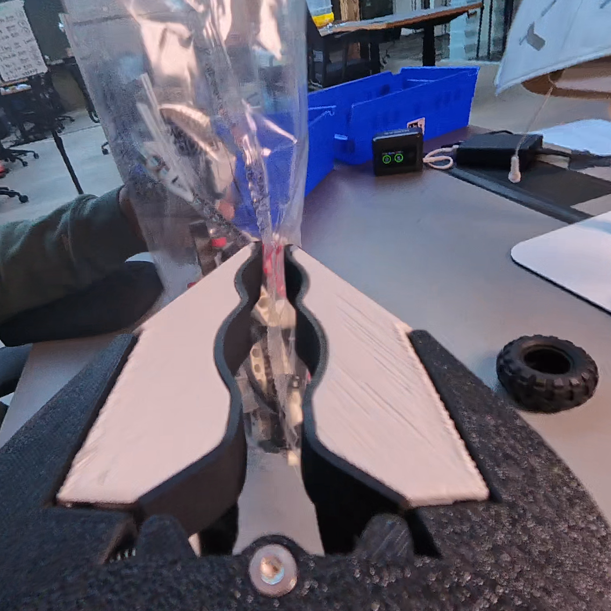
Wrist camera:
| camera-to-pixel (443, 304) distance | 395 mm |
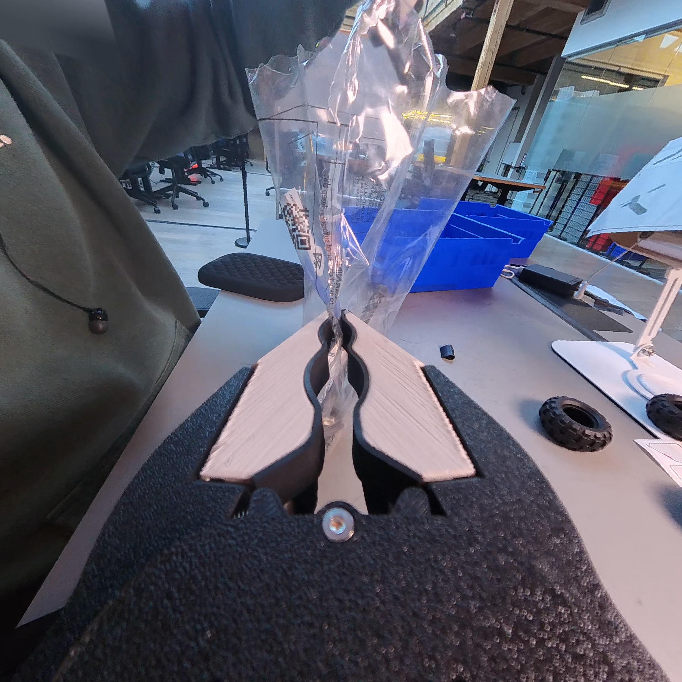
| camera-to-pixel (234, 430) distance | 74 mm |
